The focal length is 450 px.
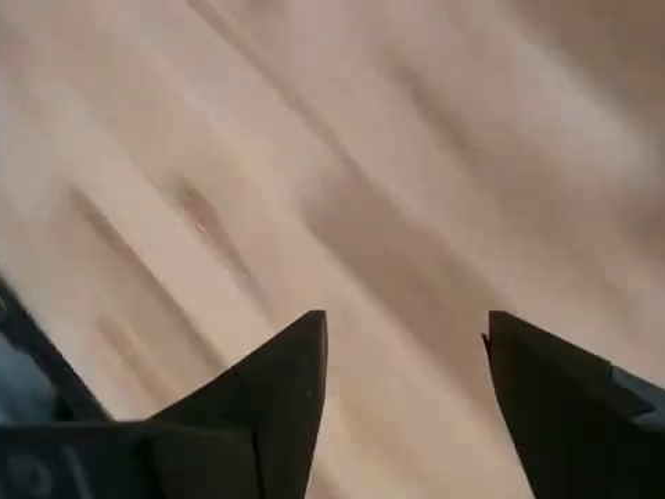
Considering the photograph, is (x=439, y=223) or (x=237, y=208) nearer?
(x=439, y=223)

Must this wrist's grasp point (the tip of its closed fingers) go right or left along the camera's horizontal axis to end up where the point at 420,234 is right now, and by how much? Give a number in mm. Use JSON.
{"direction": "right", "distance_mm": 21}

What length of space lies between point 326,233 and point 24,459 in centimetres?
18.9

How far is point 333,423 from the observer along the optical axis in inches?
9.35

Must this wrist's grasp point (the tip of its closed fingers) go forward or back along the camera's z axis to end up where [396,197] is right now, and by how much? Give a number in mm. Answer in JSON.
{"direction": "forward", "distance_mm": 100}

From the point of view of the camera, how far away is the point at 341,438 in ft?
0.777

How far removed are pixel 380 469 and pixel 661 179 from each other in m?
0.188

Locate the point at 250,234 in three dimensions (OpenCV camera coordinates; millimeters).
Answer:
(-42, -8, 240)

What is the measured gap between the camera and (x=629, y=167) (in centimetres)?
16.9

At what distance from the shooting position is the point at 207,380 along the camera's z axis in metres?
0.264

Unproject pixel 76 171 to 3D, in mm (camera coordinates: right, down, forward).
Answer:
(-150, -46, 277)

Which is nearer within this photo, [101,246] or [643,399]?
[643,399]

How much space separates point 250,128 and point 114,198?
98 millimetres

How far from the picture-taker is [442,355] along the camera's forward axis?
0.210m

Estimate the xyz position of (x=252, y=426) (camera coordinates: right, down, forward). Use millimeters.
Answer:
(-10, 23, 58)

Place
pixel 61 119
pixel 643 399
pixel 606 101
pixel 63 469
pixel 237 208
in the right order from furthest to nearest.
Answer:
pixel 61 119, pixel 237 208, pixel 606 101, pixel 643 399, pixel 63 469

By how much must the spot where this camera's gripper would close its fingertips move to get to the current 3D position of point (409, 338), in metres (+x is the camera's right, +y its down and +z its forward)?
(0.018, 0.025, 0.107)

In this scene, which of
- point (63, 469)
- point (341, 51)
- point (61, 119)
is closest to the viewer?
point (63, 469)

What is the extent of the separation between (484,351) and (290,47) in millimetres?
170

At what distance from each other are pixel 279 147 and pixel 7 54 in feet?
0.621

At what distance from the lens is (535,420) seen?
0.078m

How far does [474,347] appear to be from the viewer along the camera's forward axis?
203 mm

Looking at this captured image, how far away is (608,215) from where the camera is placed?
175 mm

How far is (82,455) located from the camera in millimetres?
37

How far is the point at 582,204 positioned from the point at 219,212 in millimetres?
176

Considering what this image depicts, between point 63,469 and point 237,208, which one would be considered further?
point 237,208

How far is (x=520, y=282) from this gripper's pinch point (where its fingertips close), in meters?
0.105
